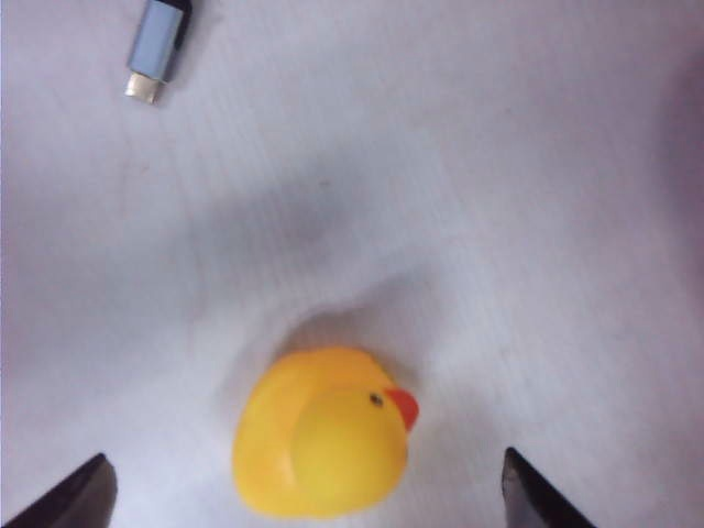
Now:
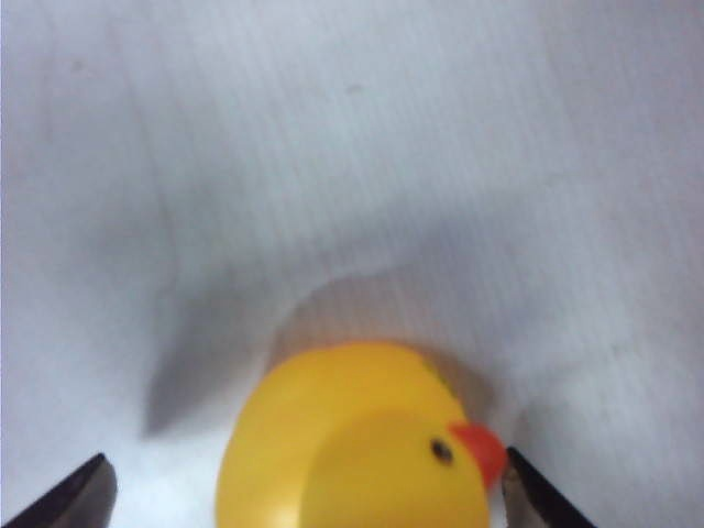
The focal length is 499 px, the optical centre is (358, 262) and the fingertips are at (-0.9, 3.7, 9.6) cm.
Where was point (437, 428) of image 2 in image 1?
[374, 389]
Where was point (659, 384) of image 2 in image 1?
[534, 375]
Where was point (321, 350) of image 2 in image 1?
[304, 352]
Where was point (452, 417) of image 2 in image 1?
[386, 385]
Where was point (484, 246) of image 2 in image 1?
[411, 284]
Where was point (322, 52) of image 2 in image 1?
[304, 161]
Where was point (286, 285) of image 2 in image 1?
[280, 313]
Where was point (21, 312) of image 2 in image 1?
[85, 329]
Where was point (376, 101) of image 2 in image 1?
[338, 191]
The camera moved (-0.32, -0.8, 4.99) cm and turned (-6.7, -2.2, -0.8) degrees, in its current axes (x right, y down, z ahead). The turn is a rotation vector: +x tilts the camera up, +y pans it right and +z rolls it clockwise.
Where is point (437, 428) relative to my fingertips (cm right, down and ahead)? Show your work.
Match in image 1: (374, 389)
Lens distortion: small
Corrected for the turn = (374, 389) rotated by (6.7, 2.2, 0.8) degrees = (391, 329)
Parallax in y = 329 - 428 = -99 px
Pixels from centre = 329 - 262 = 67 px
Depth = (focal length · move down - pixels from centre · move ahead) / parallax = (499 · (-0.8) - 67 · 4.99) / (-99) = (-399.2 - 334.33) / (-99) = -733.53 / (-99) = 7.4 cm
Right of the camera = (x - centre x) · depth / focal length = (437 - 358) · 7.4 / 499 = 1.2 cm
Down from the camera = (y - centre y) · depth / focal length = (428 - 262) · 7.4 / 499 = 2.5 cm
Offset = (right, down, depth) - fingertips = (1.2, 2.5, 7.4) - (-0.9, 3.7, 9.6) = (2.1, -1.2, -2.2) cm
Between the fingers? no
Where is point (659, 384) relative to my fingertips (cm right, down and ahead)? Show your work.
Match in image 1: (534, 375)
Lens distortion: small
Corrected for the turn = (534, 375) rotated by (6.7, 2.2, 0.8) degrees = (551, 319)
Parallax in x = 551 - 659 = -108 px
Pixels from centre = 551 - 358 = 193 px
Depth = (focal length · move right - pixels from centre · move ahead) / parallax = (499 · (-0.32) - 193 · 4.99) / (-108) = (-159.68 - 963.07) / (-108) = -1122.75 / (-108) = 10.4 cm
Right of the camera = (x - centre x) · depth / focal length = (659 - 358) · 10.4 / 499 = 6.3 cm
Down from the camera = (y - centre y) · depth / focal length = (384 - 262) · 10.4 / 499 = 2.5 cm
Offset = (right, down, depth) - fingertips = (6.3, 2.5, 10.4) - (-0.9, 3.7, 9.6) = (7.2, -1.2, 0.8) cm
Between the fingers? no
